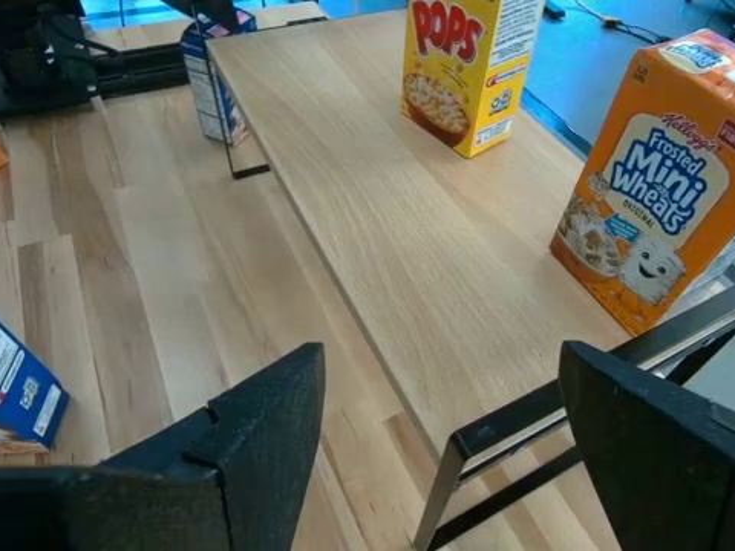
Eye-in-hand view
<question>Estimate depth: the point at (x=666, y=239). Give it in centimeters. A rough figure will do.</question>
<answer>about 21 centimeters</answer>
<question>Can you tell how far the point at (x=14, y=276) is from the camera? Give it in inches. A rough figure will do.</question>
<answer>about 18 inches</answer>
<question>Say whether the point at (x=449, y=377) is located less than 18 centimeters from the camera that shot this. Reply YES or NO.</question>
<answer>NO</answer>
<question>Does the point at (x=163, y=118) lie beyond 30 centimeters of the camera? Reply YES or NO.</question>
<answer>YES</answer>
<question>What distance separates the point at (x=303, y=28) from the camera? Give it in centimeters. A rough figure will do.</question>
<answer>about 45 centimeters</answer>
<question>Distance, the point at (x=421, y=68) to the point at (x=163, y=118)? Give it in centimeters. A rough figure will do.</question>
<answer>about 40 centimeters</answer>
